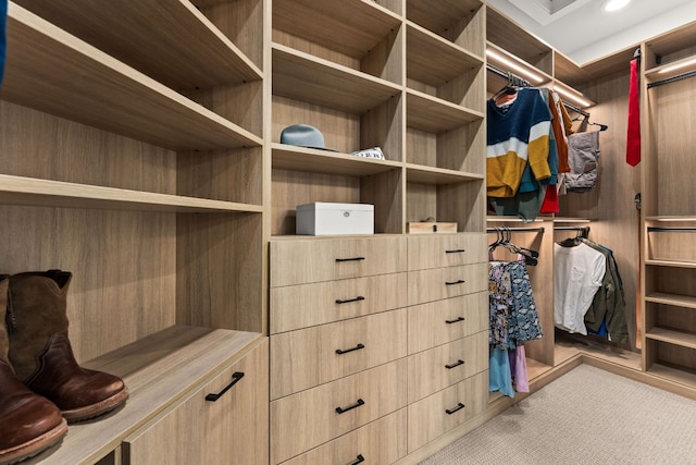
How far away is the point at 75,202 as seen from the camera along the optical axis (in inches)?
24.8

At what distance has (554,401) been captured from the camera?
6.98 ft

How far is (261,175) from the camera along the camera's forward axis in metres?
1.16

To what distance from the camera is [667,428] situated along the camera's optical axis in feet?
6.07

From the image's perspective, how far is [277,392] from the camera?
1153mm

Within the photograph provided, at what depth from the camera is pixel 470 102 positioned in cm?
198

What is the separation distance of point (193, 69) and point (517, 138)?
179 cm

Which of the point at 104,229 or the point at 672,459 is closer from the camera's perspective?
the point at 104,229

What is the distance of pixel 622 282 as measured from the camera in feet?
9.23

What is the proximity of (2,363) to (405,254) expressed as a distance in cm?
130

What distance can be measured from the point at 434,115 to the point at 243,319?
1500 millimetres

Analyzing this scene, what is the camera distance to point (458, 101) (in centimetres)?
203

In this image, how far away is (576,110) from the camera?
2.76 m

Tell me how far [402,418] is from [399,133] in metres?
1.35

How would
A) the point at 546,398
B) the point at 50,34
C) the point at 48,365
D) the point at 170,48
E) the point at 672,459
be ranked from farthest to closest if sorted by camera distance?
the point at 546,398, the point at 672,459, the point at 170,48, the point at 48,365, the point at 50,34

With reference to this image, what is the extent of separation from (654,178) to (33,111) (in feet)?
11.6

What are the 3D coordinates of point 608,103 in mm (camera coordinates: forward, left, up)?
(2842, -2269, 1118)

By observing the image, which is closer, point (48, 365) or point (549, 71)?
point (48, 365)

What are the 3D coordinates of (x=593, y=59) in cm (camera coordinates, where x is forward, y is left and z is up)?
(285, -214, 151)

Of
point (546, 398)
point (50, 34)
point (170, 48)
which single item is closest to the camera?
point (50, 34)

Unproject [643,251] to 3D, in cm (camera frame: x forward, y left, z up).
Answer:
(239, -216, -14)

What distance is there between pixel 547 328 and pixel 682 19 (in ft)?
8.29

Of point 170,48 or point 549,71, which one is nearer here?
point 170,48
